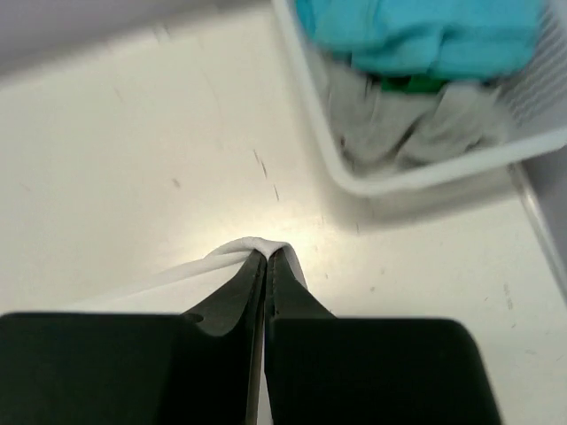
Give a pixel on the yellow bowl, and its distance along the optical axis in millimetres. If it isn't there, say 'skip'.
skip
Where in the image do you see a white lattice basket, and how far from the camera (in millimetres)? If it isn't there, say 'skip'.
416,173, 301mm
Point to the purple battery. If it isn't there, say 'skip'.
skip
